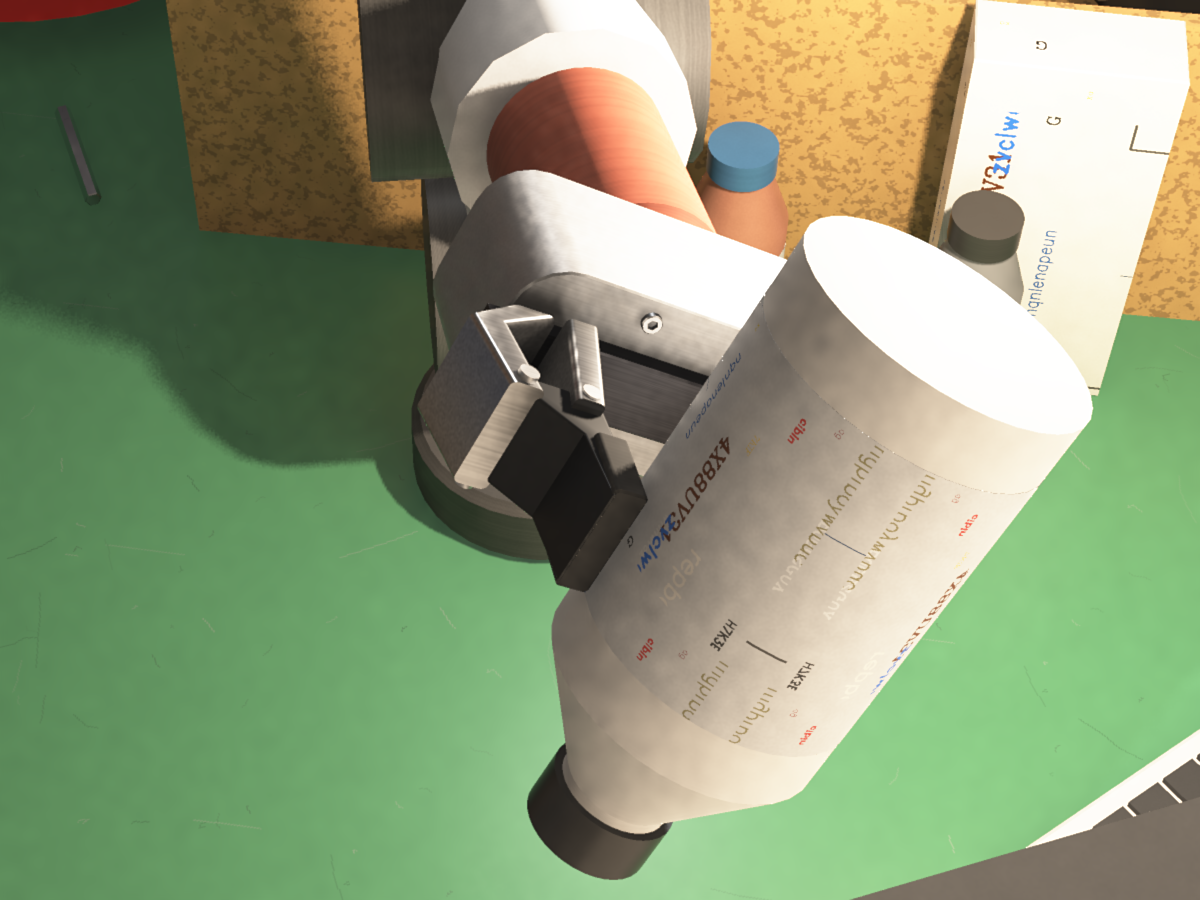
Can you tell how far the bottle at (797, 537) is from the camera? 414 mm.
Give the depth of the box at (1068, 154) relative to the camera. 911 mm.
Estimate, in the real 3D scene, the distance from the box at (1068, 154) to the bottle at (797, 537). 539 mm.
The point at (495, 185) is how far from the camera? 510 mm.
